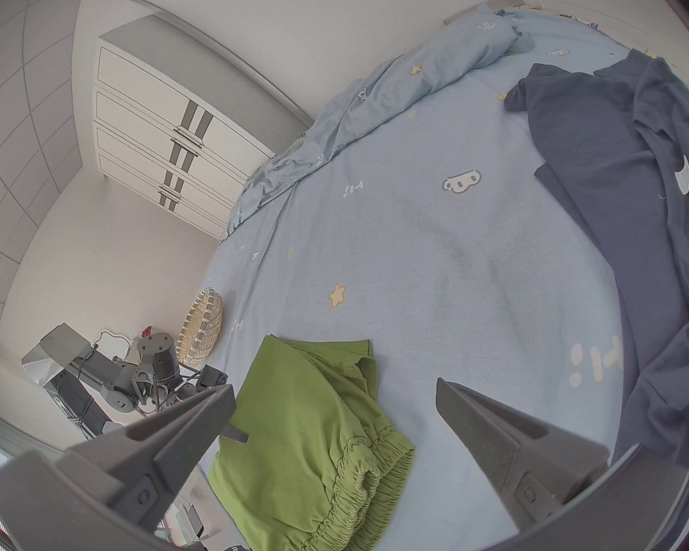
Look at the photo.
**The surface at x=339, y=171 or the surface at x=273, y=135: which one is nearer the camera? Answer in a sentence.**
The surface at x=339, y=171 and the surface at x=273, y=135 differ in depth, and the closer of them is the surface at x=339, y=171.

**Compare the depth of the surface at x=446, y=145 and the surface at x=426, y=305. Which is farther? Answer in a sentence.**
As for the surface at x=446, y=145 and the surface at x=426, y=305, the farther away is the surface at x=446, y=145.

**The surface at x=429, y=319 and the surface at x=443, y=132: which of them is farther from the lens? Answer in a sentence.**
Of the surface at x=429, y=319 and the surface at x=443, y=132, the one farther from the camera is the surface at x=443, y=132.

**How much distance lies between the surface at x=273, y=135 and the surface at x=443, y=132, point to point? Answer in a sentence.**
A string stretched from the surface at x=273, y=135 to the surface at x=443, y=132 would measure 1.319m.

